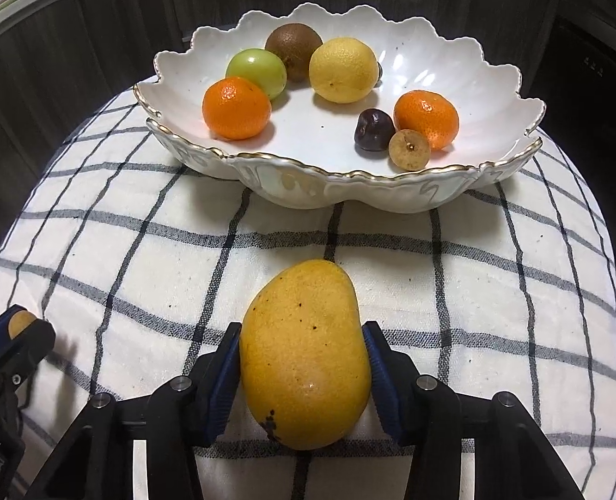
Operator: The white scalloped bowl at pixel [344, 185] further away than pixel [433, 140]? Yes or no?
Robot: No
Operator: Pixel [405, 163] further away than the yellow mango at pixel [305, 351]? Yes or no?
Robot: Yes
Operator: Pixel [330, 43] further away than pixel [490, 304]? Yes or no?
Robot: Yes
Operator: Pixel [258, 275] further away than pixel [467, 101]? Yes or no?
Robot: No
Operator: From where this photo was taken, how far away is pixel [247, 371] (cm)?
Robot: 9.2 cm
